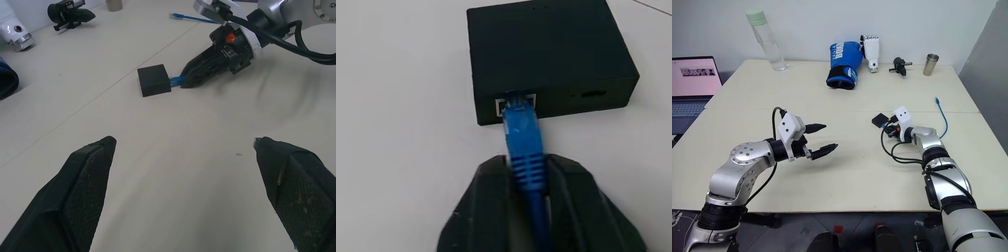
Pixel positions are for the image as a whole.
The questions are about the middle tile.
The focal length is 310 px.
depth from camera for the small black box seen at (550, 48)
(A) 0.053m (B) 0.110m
(B) 0.110m

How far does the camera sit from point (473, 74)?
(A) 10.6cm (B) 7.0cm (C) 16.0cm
(A) 10.6cm

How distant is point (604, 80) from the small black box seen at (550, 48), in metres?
0.022m

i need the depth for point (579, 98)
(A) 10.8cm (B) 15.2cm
(A) 10.8cm

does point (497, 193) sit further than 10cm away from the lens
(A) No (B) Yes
(A) No

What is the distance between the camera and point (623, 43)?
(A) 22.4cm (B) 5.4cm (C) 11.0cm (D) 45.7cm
(C) 11.0cm

